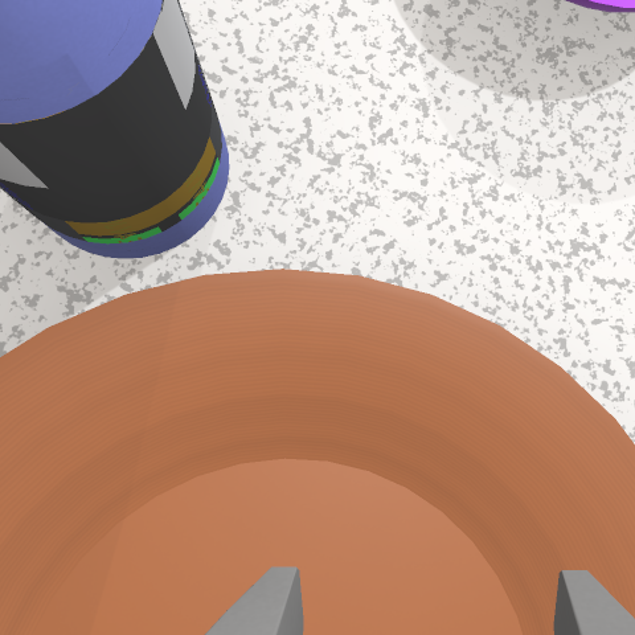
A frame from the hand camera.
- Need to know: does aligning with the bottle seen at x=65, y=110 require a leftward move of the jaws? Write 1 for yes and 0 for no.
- 1
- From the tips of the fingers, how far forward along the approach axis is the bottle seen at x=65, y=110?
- 6.0 centimeters
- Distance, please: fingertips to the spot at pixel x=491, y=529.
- 10.9 centimeters
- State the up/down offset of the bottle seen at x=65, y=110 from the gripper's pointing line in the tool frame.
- up 4.9 centimeters
